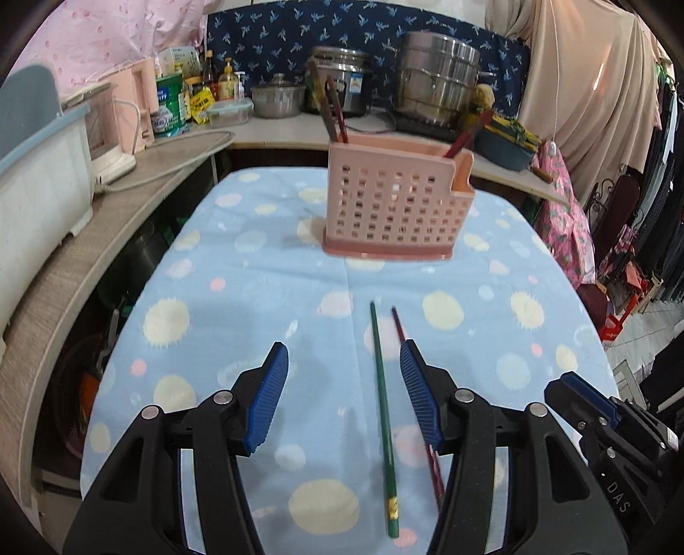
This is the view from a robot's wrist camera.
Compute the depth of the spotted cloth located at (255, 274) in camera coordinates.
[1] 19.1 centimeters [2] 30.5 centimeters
[2]
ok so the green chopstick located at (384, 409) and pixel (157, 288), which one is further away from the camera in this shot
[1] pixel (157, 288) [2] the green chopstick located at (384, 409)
[1]
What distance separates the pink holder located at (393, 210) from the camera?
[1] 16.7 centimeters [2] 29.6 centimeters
[2]
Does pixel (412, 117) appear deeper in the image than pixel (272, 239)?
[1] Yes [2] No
[1]
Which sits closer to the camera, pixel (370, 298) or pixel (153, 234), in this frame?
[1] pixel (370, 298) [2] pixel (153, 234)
[1]
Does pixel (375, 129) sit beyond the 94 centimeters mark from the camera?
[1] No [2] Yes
[1]
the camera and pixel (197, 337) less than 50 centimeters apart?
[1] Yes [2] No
[1]
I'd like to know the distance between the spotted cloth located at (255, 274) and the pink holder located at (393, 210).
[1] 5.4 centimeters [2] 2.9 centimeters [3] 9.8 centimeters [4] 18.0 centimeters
[4]
